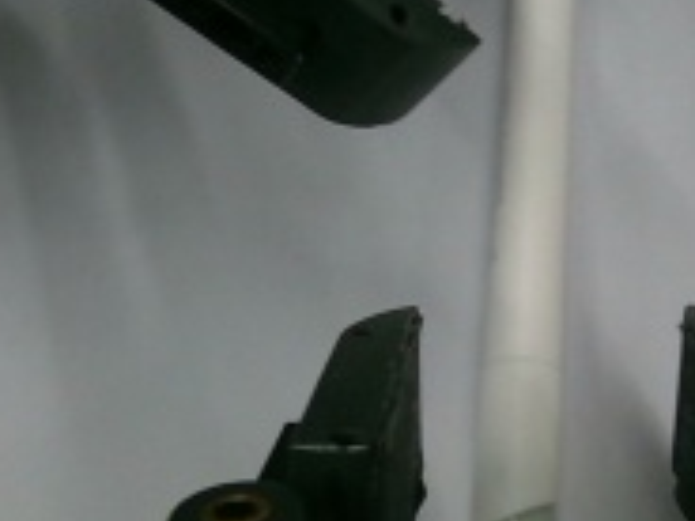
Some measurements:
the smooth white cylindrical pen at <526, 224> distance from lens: 0.137 meters.
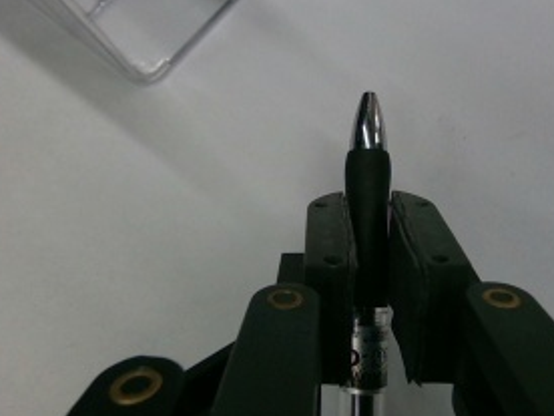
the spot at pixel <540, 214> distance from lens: 0.125 meters.
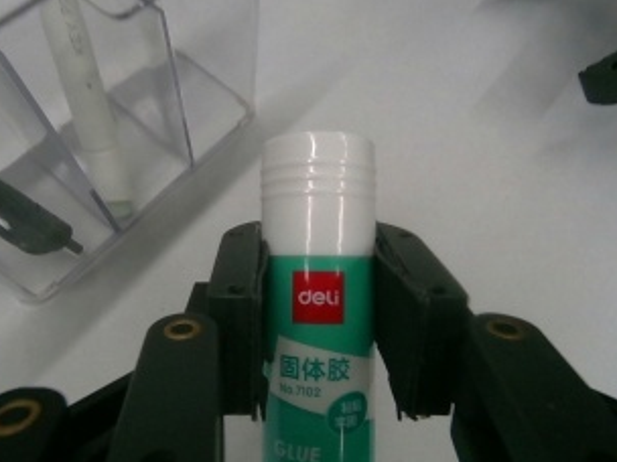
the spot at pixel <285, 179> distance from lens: 0.080 meters.
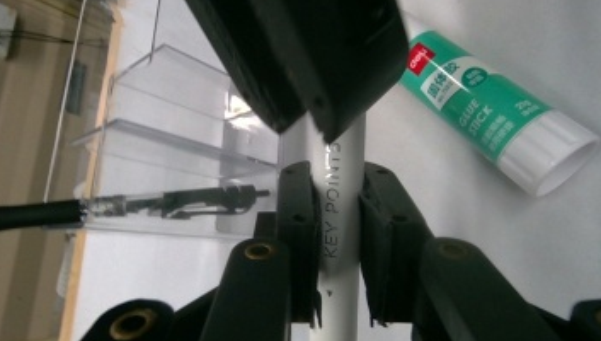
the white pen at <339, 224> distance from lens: 0.084 meters.
